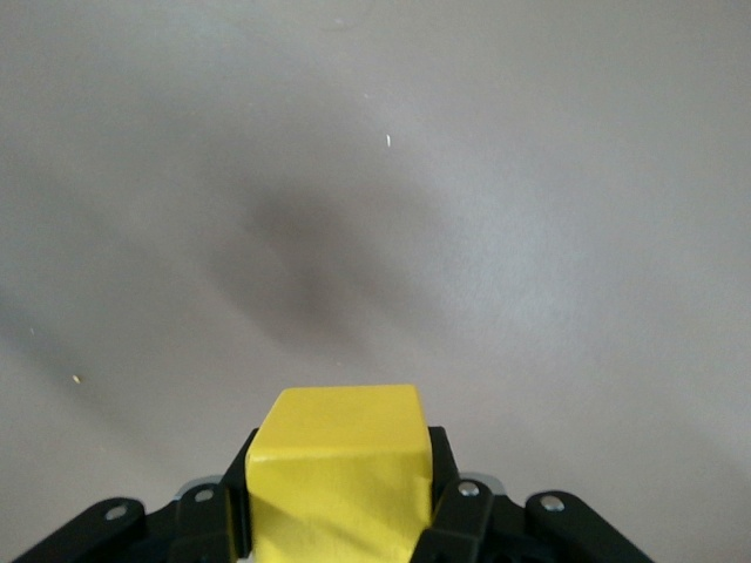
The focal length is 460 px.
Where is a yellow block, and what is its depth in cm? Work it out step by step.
Position in the image: (340, 458)
Opposite edges: (247, 473), (431, 473)
Apparent size = 431 - 247 = 184 px
Physical size ≈ 4.9 cm
Distance from the camera = focal length · physical size / apparent size = 460 · 4.9 / 184 = 12.2 cm
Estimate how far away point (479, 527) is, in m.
0.097
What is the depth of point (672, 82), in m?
0.268
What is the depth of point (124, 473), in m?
0.330
